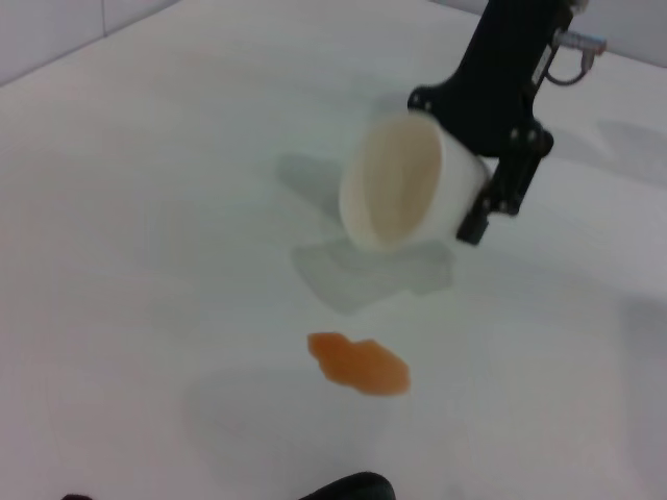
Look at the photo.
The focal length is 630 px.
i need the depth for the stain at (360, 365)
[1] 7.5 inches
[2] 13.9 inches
[2] 13.9 inches
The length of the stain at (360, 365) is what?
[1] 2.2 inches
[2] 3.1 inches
[1] 2.2 inches
